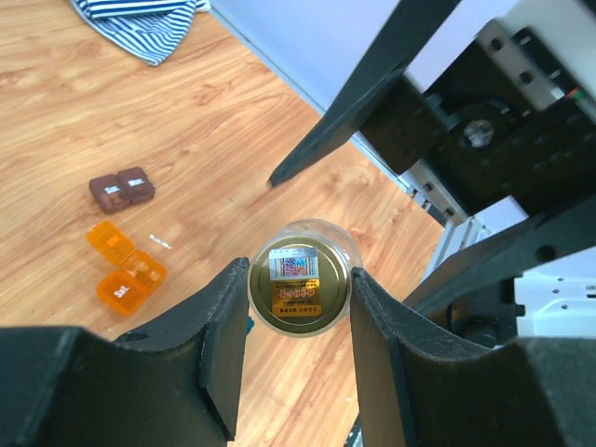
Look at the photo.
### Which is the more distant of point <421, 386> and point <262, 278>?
point <262, 278>

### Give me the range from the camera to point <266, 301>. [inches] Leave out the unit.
5.3

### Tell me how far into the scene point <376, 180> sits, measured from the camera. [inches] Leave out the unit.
24.7

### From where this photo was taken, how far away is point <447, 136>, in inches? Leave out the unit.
7.9

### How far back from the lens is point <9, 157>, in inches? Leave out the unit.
14.6

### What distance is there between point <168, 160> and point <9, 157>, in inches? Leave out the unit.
6.2

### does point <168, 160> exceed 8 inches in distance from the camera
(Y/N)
Y

